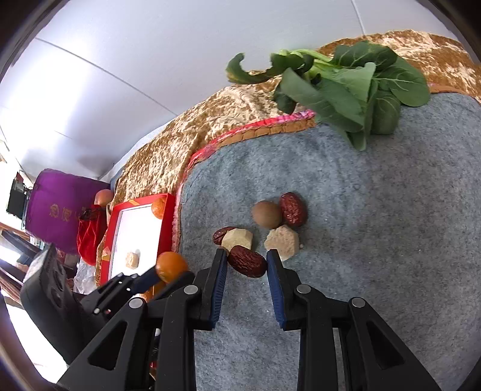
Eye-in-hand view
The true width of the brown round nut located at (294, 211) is 2.0 cm.
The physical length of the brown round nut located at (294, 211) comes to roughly 3.0 cm.
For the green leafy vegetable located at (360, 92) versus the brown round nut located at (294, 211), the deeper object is the brown round nut.
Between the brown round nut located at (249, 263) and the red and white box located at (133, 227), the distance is 31.3 cm.
